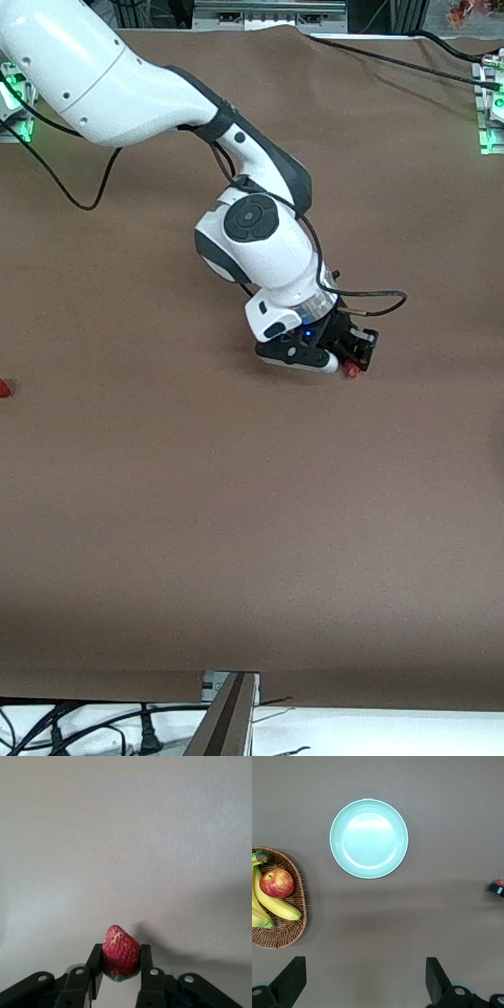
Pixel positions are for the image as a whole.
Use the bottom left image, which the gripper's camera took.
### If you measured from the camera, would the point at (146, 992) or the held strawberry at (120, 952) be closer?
the point at (146, 992)

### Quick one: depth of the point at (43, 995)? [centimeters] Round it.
10 centimeters

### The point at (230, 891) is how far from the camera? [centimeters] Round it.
13 centimeters

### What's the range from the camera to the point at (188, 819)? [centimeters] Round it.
14 centimeters

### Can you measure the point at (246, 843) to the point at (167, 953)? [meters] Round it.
0.10 meters

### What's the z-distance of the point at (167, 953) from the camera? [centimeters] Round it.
16 centimeters

